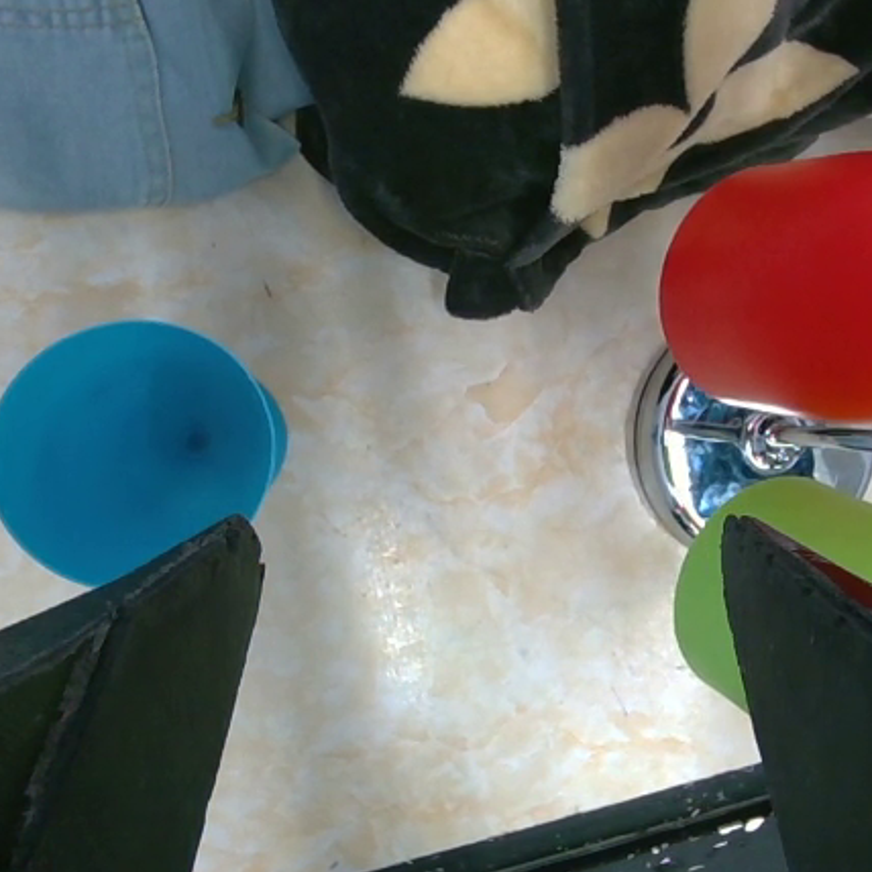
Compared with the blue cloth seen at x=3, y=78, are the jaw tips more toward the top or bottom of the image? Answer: bottom
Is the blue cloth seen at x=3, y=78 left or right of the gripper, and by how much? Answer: left by 8.5 inches
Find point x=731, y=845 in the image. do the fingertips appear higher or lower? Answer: higher
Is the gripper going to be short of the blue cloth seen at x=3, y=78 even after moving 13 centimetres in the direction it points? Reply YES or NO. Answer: YES
